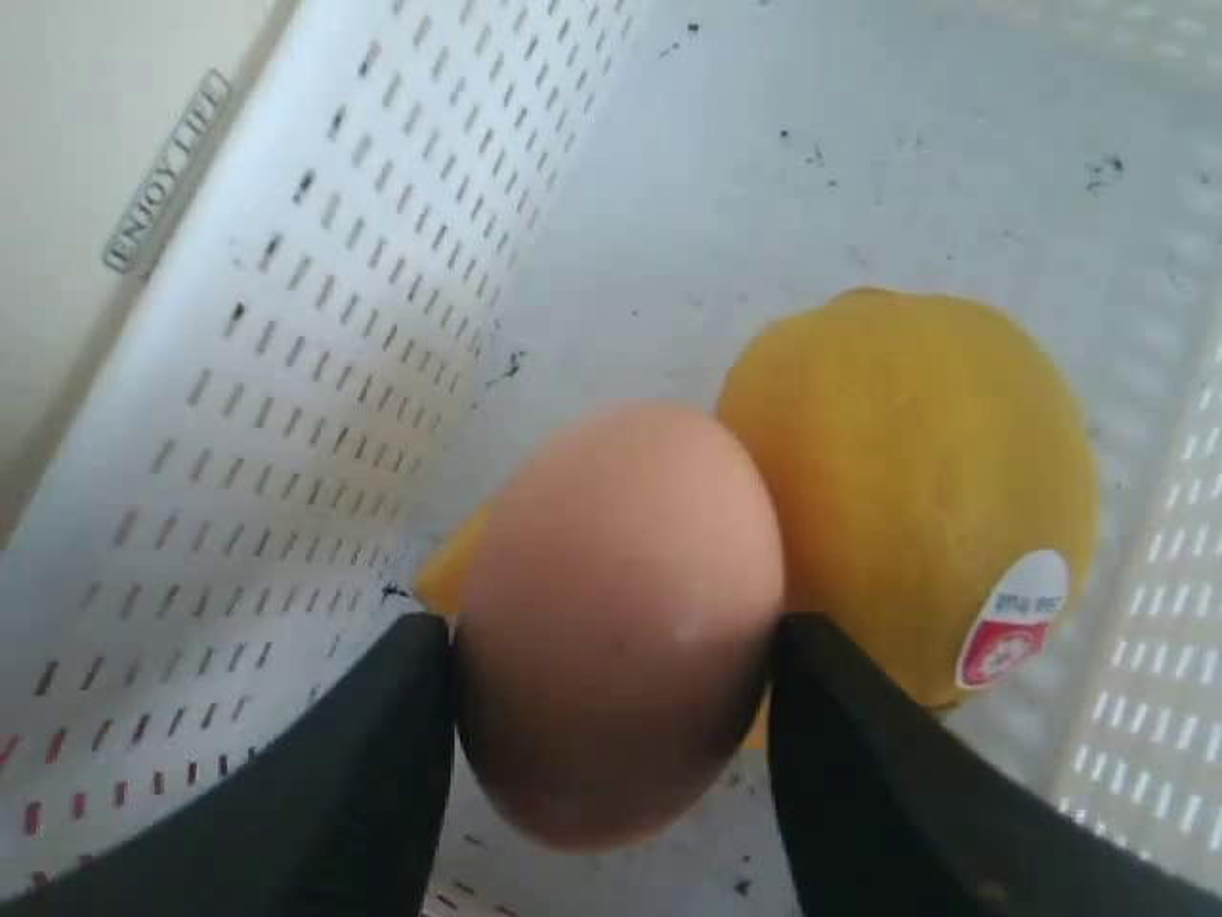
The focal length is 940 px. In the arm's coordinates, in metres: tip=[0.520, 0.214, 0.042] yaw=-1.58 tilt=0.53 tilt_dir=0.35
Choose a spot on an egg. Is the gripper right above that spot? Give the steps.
Egg: at (621, 556)
Where the gripper would land: (603, 671)
Error right in the image ≈ 0.005 m
Error up in the image ≈ 0.015 m
Image right, in the arm's axes = (cos(yaw), sin(yaw)) = (cos(-1.58), sin(-1.58)) = (-0.009, -1.000)
Image up, in the arm's axes = (-sin(yaw), cos(yaw)) = (1.000, -0.009)
Move = error right × image right + error up × image up = 0.005 × (-0.009, -1.000) + 0.015 × (1.000, -0.009) = (0.015, -0.005) m
Goal = tip + move = (0.520, 0.214) + (0.015, -0.005) = (0.535, 0.209) m
Length of the move = √(0.015² + (-0.005)²) = 0.016 m
Lined up (within 0.02 m)? 0.016 < 0.02, so yes
